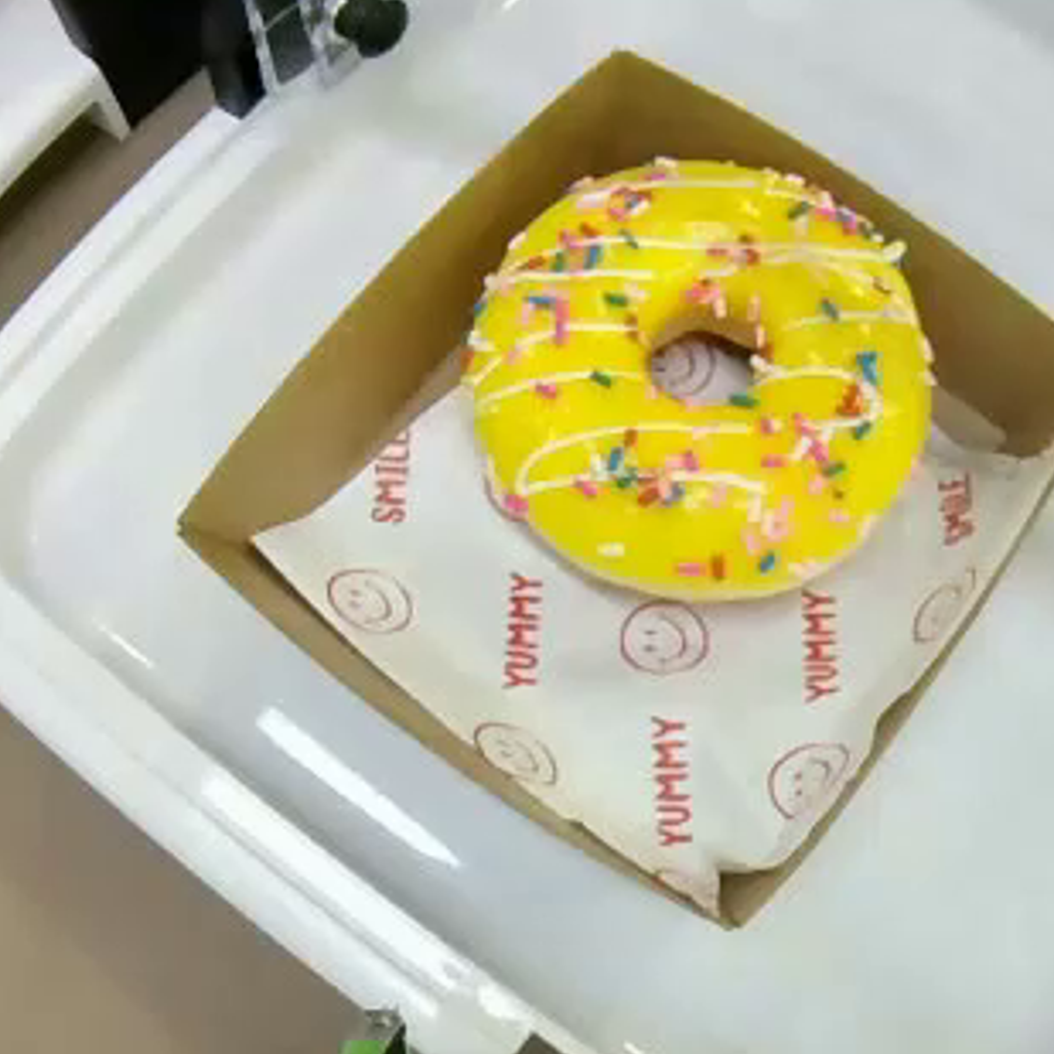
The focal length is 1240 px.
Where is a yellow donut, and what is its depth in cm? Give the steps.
Position in the image: (735, 499)
Opposite edges: (465, 380), (929, 380)
Span in the image = 929 - 465 = 464 px
Physical span ≈ 9.1 cm
Depth = focal length · physical span / span in the image = 1240 · 9.1 / 464 = 24.3 cm
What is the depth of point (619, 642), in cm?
24.5
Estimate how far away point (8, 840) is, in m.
0.237
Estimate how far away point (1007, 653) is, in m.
0.259
